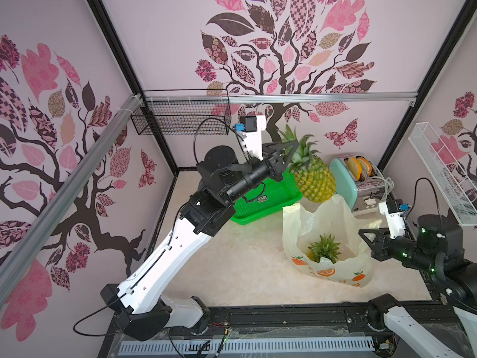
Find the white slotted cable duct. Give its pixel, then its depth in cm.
(210, 346), 71.1 cm
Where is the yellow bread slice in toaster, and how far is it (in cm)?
(354, 165), 96.5 cm
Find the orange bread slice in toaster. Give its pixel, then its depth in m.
(366, 166), 0.966 m
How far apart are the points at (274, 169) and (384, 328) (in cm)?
65.3
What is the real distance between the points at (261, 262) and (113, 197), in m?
0.61
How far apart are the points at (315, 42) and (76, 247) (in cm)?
104.1
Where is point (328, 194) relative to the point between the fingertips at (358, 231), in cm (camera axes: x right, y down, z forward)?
-10.0, -10.9, -5.0
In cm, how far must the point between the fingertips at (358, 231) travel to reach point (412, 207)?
16.0
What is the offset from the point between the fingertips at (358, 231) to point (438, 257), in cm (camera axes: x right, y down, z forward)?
6.8, 0.8, -20.1
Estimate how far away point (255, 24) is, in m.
0.76
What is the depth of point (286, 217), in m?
0.64
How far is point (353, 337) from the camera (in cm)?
72.4
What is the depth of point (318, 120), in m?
1.06
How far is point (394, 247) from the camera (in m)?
0.51
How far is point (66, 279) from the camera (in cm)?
60.3
